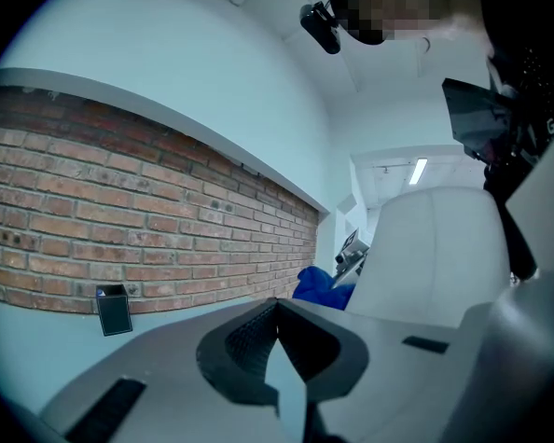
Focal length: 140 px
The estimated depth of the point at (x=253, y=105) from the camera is 59.3 centimeters.
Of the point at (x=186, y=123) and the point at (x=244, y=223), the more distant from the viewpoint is the point at (x=244, y=223).
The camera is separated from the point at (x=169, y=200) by 44.4 centimeters.
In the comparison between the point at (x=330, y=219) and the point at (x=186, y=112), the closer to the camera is the point at (x=186, y=112).
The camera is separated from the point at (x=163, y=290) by 40.2 centimeters.
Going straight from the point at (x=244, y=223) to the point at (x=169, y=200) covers 37.4 centimeters.
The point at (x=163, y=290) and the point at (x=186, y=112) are 62.9 centimeters apart.
